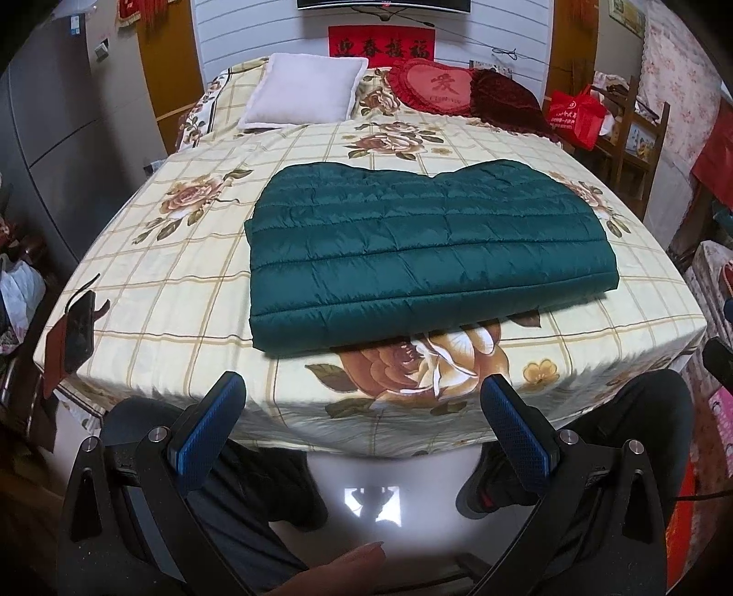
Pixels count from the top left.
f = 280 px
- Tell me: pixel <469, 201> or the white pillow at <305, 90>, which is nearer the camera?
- It looks like pixel <469, 201> is nearer.
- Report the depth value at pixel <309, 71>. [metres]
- Pixel <309, 71> sits about 0.776 m away.
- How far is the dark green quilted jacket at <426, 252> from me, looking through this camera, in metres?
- Roughly 0.257 m from the viewpoint.
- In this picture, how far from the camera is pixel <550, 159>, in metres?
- The camera is 0.664 m from pixel <550, 159>.
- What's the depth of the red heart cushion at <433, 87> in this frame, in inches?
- I'd estimate 38.3 in.
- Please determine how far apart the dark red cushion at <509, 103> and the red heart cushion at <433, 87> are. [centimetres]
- That's roughly 40.0 cm.
